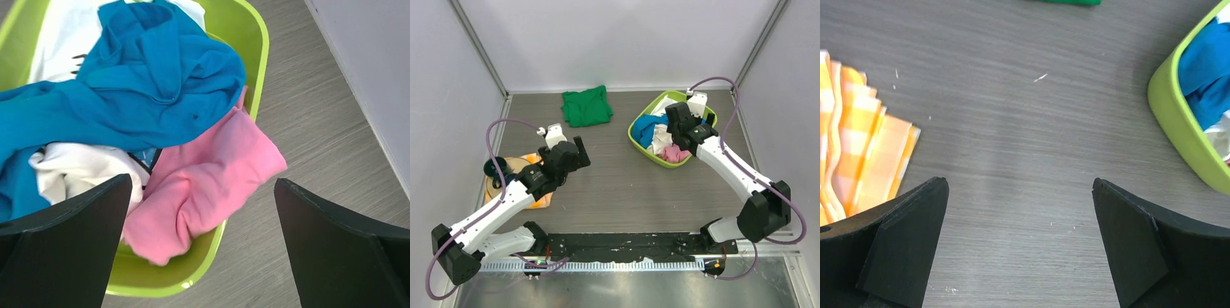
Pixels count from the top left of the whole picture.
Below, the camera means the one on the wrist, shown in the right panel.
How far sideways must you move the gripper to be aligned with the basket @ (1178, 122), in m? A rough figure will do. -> Right: 0.21m
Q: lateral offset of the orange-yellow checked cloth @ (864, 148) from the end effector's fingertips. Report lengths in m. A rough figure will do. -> Left: 0.18m
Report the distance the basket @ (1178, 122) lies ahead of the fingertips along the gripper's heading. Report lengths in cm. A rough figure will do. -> 17cm
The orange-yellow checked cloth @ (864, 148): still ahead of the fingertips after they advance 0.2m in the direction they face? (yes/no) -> No
